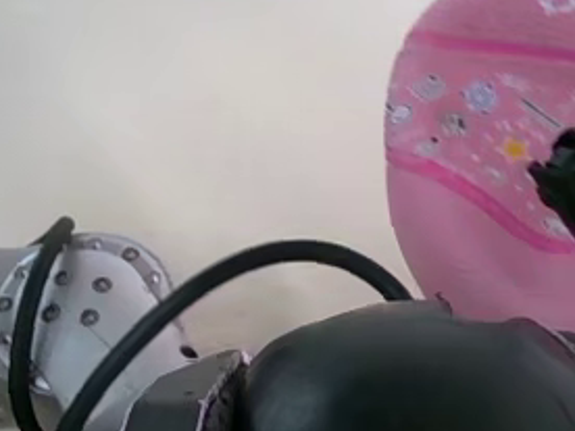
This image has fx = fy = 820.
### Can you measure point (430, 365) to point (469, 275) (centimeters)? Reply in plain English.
Straight-line distance, point (430, 365) to point (469, 275): 17.8 centimeters.

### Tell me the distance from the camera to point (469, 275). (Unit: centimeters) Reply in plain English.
Point (469, 275) has a depth from the camera of 24.8 centimeters.

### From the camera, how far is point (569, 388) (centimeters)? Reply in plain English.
Point (569, 388) has a depth from the camera of 7.6 centimeters.

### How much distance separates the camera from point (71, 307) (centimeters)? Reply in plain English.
Point (71, 307) appears at a camera distance of 25.4 centimeters.

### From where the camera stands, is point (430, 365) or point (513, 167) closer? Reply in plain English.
Of point (430, 365) and point (513, 167), the shallower in depth is point (430, 365).

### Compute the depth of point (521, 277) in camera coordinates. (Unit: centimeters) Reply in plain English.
The z-distance from the camera to point (521, 277) is 23.5 centimeters.

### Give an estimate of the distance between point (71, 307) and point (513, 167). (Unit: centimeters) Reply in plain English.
The real-world distance between point (71, 307) and point (513, 167) is approximately 14.1 centimeters.

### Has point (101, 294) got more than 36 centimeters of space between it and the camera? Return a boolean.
False

